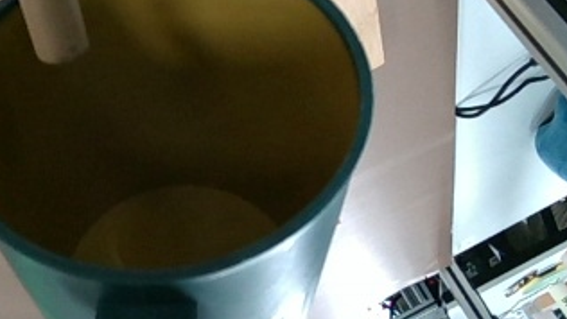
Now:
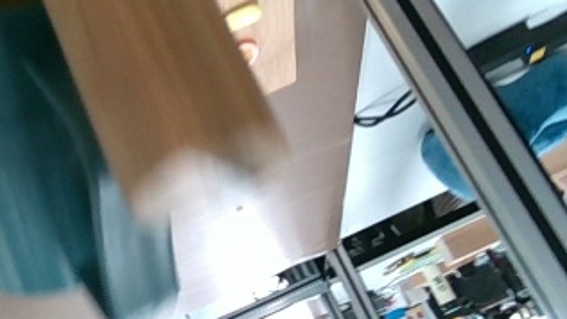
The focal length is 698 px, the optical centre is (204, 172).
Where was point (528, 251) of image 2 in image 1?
out of view
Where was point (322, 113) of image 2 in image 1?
[417, 104]
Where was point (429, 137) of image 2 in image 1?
[545, 127]
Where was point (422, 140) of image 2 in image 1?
[536, 133]
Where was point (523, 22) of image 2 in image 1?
out of view
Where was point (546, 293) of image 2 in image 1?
out of view
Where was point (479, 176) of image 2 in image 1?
out of view
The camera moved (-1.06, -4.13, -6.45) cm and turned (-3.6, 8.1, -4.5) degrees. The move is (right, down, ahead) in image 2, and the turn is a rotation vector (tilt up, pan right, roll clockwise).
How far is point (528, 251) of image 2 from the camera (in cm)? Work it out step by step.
Match in image 1: out of view, so can't triangulate
Estimated depth ≈ 48.0 cm
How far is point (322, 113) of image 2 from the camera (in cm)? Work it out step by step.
Match in image 1: (417, 104)
Lens distortion: small
With the camera's turn undone = (417, 104) rotated by (3.6, -8.1, 4.5) degrees = (320, 75)
Shift in y = 75 - 113 = -38 px
Pixels from centre = 75 - 172 = -97 px
Depth = (focal length · move down - pixels from centre · move ahead) / shift = (698 · (-4.13) - (-97) · (-6.45)) / (-38) = (-2882.74 - 625.65) / (-38) = -3508.39 / (-38) = 92.3 cm
